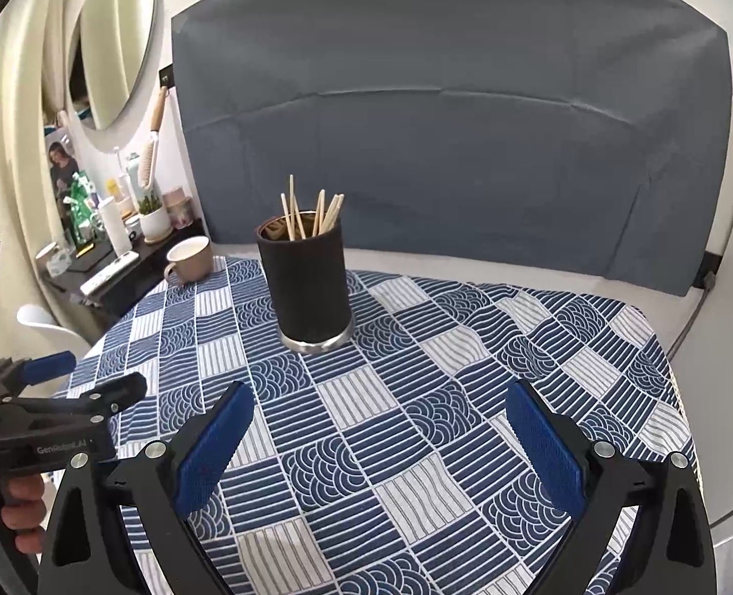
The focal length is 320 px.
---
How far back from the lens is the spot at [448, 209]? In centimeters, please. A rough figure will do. Approximately 53 cm.
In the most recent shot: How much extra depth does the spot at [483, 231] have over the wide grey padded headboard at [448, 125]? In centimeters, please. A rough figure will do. It's 9 cm deeper.
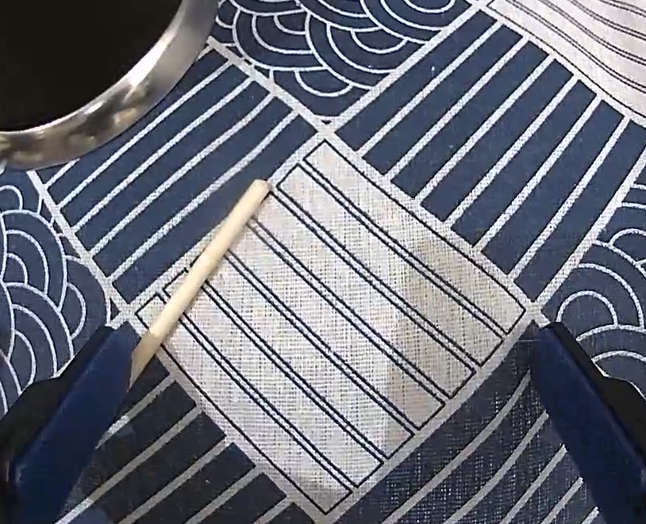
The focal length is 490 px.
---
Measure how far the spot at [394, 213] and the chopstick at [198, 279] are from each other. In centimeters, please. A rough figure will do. I get 5 cm.
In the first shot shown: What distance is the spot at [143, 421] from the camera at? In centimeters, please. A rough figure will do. About 32 cm from the camera.
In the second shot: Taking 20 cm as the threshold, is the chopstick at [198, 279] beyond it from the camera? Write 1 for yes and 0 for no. 0
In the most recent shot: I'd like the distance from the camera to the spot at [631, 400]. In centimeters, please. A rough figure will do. About 8 cm from the camera.
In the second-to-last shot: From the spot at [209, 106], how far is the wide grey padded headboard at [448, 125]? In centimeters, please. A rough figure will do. Around 50 cm.
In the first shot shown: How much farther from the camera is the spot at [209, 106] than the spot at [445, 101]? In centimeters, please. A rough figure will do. The spot at [209, 106] sits 11 cm further back.
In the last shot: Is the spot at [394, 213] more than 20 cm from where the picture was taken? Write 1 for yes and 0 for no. 0
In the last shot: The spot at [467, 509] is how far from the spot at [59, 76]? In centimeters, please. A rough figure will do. Roughly 16 cm in a straight line.
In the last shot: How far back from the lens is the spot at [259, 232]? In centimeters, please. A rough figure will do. 13 cm or so.
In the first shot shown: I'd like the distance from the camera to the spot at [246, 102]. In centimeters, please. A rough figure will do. I'd say 51 cm.
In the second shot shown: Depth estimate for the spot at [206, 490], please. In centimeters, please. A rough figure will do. Around 11 cm.
